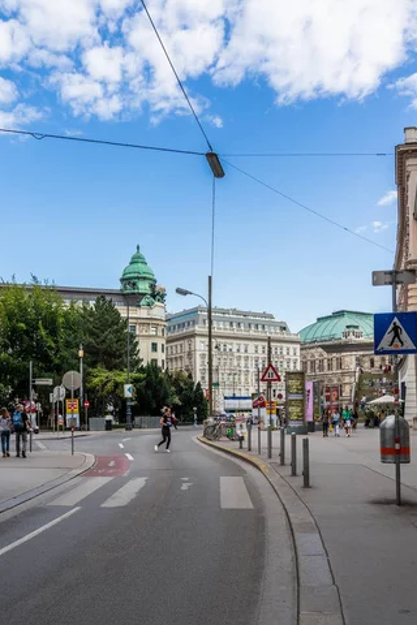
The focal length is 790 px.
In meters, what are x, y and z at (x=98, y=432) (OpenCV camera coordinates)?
(-8.18, 8.96, 58.29)

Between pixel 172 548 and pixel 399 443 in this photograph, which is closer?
pixel 172 548

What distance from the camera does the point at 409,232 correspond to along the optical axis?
182ft

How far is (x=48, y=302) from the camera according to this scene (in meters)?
70.9

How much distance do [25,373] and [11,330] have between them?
4.24 m

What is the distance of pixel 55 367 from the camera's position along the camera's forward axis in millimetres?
69834

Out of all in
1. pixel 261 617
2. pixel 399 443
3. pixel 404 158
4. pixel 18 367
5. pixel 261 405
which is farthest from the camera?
pixel 18 367

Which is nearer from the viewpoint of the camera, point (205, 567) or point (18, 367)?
point (205, 567)

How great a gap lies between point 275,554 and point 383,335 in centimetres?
463

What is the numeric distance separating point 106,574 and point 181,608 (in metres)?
1.44

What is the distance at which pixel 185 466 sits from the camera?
69.2 ft

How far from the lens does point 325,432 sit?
40.1 m

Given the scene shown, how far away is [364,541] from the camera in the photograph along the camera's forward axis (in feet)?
28.4

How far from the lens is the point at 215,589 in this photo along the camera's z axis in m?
6.83

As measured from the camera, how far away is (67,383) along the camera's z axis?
86.6ft

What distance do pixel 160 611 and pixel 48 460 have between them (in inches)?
703

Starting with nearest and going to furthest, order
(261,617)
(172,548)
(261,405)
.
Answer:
(261,617), (172,548), (261,405)

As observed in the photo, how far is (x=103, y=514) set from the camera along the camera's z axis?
11.5 metres

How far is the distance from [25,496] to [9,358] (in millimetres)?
55501

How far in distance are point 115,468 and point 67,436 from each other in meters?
28.5

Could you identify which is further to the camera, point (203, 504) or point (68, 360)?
point (68, 360)

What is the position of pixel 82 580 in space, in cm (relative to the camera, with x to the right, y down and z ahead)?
(-116, 246, 718)

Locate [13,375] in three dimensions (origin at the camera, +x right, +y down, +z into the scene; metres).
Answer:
(-16.82, 5.46, 67.71)
